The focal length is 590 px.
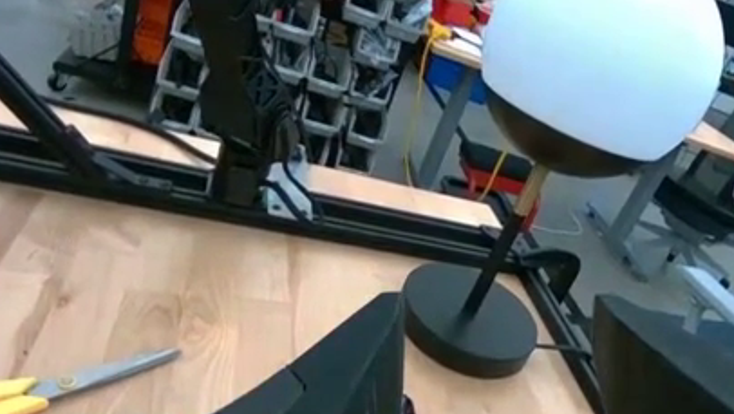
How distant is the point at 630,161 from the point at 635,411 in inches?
16.01

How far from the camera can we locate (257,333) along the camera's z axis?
1.694 ft

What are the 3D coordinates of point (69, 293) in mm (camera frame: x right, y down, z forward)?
(-235, 70, 494)

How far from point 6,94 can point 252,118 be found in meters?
0.206

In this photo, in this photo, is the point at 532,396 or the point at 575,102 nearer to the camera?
the point at 575,102

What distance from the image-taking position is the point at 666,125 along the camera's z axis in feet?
1.405

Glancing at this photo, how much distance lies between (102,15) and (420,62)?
1.405m

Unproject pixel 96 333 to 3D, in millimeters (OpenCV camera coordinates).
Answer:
(-202, 96, 466)

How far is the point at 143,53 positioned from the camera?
2.525m

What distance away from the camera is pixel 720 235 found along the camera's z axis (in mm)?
2754

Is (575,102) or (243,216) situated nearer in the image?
(575,102)

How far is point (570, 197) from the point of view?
3463mm

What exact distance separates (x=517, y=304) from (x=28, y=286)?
45.8 centimetres

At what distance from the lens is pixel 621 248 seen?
9.918 feet

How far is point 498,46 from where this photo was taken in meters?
0.460

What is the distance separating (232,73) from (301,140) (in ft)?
0.499

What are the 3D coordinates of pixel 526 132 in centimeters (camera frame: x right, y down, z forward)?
(13.1, -6.0, 46.2)

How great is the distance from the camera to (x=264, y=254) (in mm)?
616

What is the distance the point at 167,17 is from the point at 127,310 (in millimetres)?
2213

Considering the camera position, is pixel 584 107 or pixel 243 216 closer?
pixel 584 107

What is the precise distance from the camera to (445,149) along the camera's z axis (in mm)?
2711

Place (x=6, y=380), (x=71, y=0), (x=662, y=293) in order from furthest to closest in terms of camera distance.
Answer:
(x=71, y=0), (x=662, y=293), (x=6, y=380)

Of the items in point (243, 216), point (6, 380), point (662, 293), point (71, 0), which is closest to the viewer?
point (6, 380)
